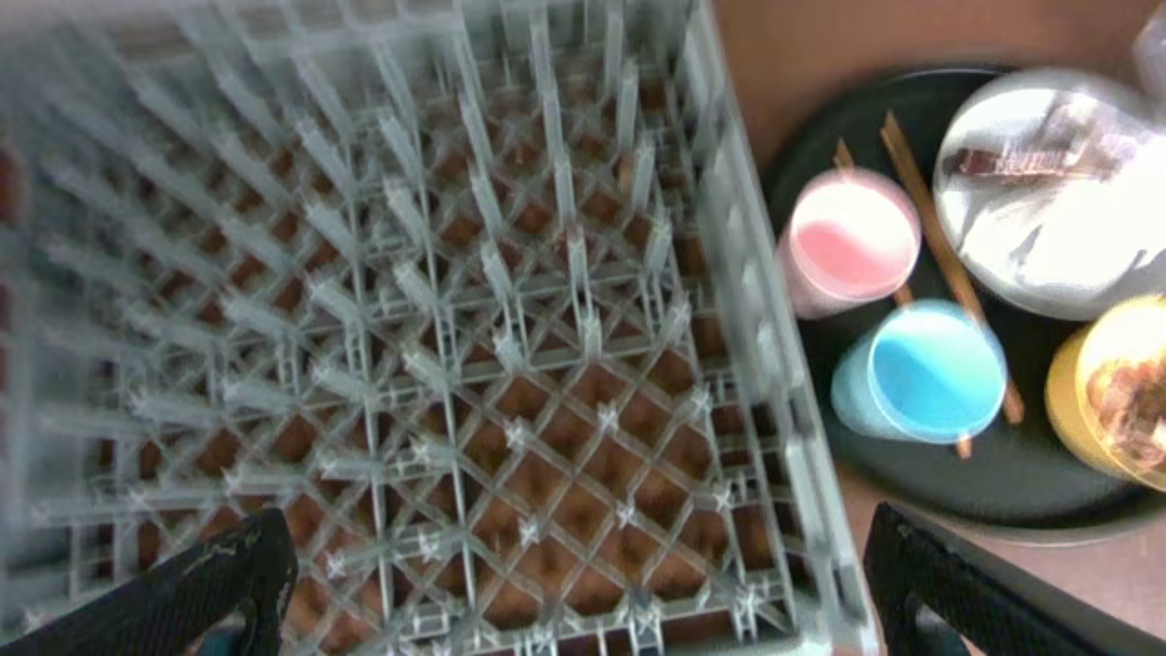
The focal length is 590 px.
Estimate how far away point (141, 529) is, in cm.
39.3
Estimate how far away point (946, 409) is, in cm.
36.0
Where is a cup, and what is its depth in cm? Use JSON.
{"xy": [920, 374], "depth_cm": 38.4}
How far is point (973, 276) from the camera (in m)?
0.434
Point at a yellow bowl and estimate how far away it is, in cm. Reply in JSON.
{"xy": [1126, 334], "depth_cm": 40.4}
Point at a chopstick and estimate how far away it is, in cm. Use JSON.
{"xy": [944, 256], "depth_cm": 44.0}
